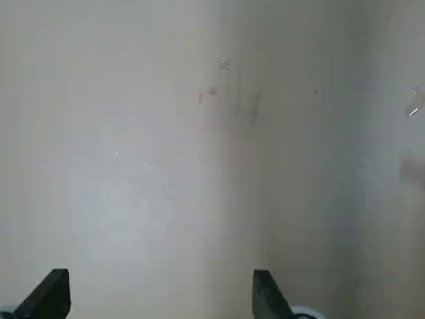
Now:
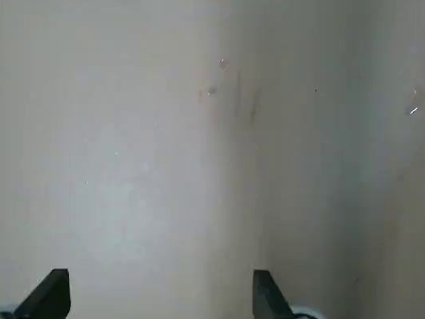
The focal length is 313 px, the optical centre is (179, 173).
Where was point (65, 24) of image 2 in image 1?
[66, 25]
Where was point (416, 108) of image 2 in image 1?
[416, 109]
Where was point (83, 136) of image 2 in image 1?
[84, 136]
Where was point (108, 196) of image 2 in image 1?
[109, 196]
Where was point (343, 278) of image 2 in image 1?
[343, 279]
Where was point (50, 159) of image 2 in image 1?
[50, 159]
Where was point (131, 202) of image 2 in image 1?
[131, 202]
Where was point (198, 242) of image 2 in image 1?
[197, 242]
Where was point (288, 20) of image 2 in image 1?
[289, 21]
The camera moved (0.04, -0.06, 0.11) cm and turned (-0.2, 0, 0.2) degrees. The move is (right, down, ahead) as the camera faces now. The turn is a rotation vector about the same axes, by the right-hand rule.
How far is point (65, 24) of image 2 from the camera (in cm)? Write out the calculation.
In image 1: (66, 25)
Lens distortion: small
Without the rotation = (66, 25) rotated by (0.2, 0, -0.2) degrees = (65, 24)
Parallax in x = 65 - 65 = 0 px, too small to triangulate
Depth by eye ~ 55.9 cm
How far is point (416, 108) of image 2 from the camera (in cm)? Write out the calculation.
In image 1: (416, 109)
Lens distortion: small
Without the rotation = (416, 109) rotated by (0.2, 0, -0.2) degrees = (416, 107)
Parallax in y = 107 - 108 = -1 px, too small to triangulate
Depth by eye ~ 57.9 cm
